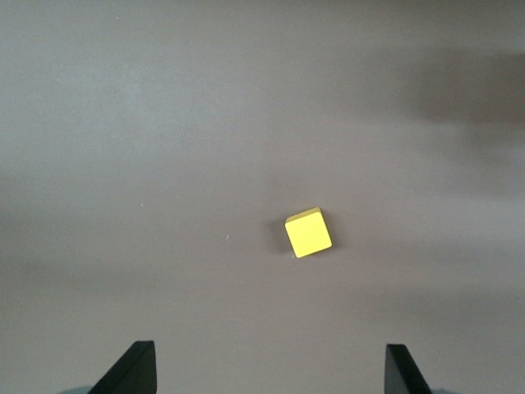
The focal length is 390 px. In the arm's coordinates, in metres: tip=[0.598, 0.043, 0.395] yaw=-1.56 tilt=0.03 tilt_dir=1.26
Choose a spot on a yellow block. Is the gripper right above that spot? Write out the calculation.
Yellow block: pixel (308, 232)
Spot straight below the gripper: (297, 229)
Error right in the picture ≈ 0.014 m
Error up in the picture ≈ -0.004 m
Picture right, in the arm's axes = (cos(yaw), sin(yaw)) = (cos(-1.56), sin(-1.56)) = (0.011, -1.000)
Picture up, in the arm's axes = (-sin(yaw), cos(yaw)) = (1.000, 0.011)
Move = error right · picture right + error up · picture up = 0.014 · (0.011, -1.000) + (-0.004) · (1.000, 0.011) = (-0.004, -0.014) m
Target = tip + move = (0.598, 0.043) + (-0.004, -0.014) = (0.594, 0.029) m
Distance to move = √((-0.004)² + (-0.014)²) = 0.015 m
Lined up (within 0.02 m)? 0.015 < 0.02, so yes
